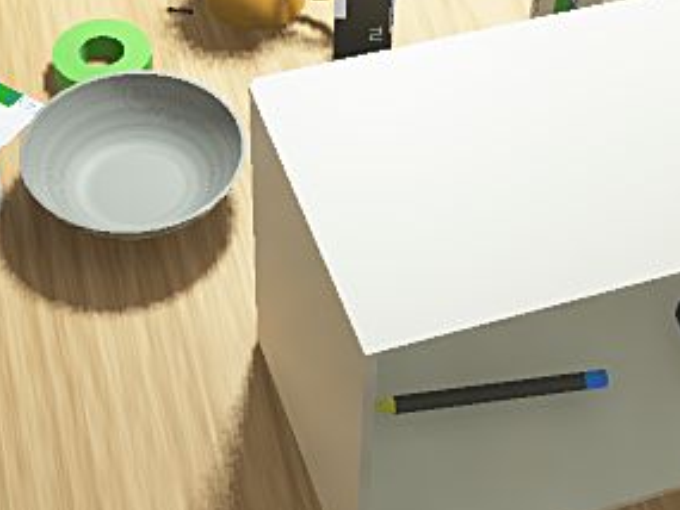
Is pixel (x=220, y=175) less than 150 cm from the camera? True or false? True.
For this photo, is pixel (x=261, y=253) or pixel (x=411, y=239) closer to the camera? Pixel (x=411, y=239).
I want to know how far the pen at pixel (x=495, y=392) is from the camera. 92.2 cm.
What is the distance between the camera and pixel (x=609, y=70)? 81.6 cm.
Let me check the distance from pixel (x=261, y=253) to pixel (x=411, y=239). 16.6 cm.
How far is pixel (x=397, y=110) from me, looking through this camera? 79.3 cm.
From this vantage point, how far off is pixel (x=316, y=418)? 84.1 cm.
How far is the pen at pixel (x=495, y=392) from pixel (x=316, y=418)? 13.2 cm.
